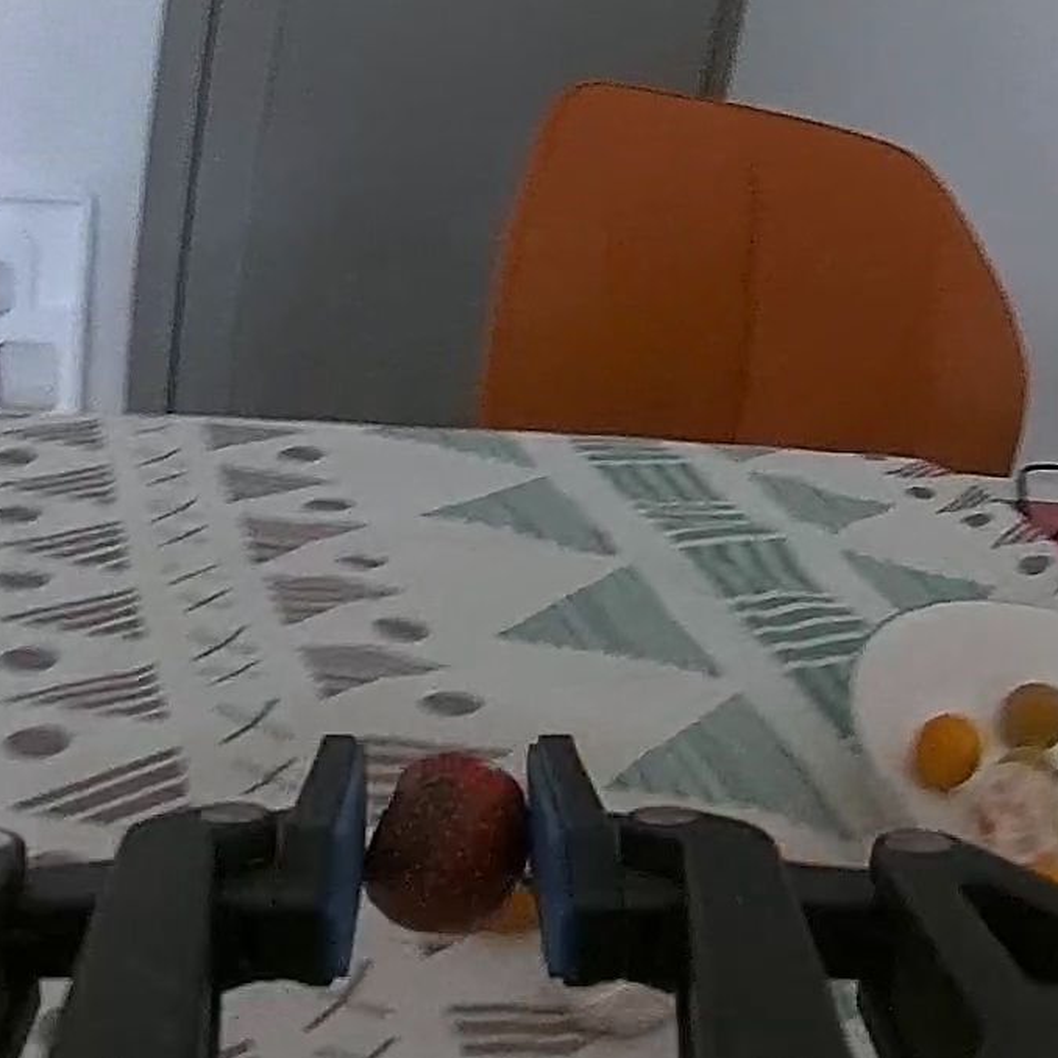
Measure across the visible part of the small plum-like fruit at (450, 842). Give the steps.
Actual size ≈ 2.1 cm
Opposite edges: (411, 929), (487, 763)
Apparent size = √((487 − 411)² + (929 − 763)²) = 183 px
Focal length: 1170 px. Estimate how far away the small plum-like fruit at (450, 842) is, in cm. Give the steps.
Distance from the camera = focal length × actual size / apparent size = 1170 × 2.1 / 183 = 13.4 cm
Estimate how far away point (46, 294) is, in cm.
159.3
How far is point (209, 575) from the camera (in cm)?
40.6
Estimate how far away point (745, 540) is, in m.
0.49
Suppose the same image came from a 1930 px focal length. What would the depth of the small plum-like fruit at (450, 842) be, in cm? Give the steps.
Distance from the camera = focal length × actual size / apparent size = 1930 × 2.1 / 183 = 22.1 cm
